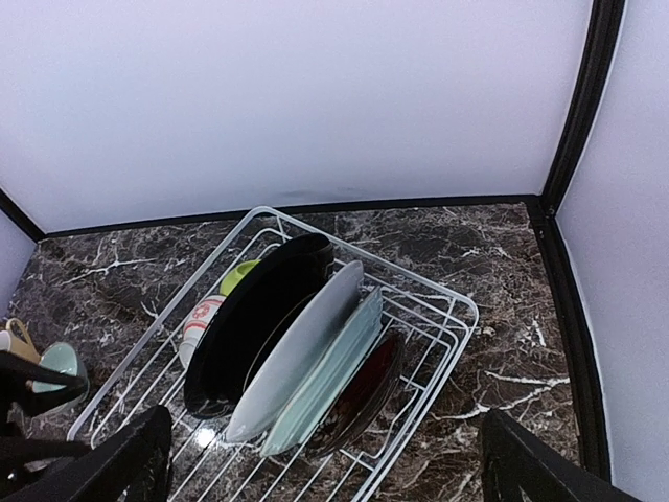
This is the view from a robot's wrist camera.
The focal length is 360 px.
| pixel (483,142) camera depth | 19.2 in |
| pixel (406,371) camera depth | 16.4 in |
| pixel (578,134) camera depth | 16.3 in |
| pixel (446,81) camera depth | 16.4 in |
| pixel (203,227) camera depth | 24.6 in |
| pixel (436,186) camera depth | 22.6 in |
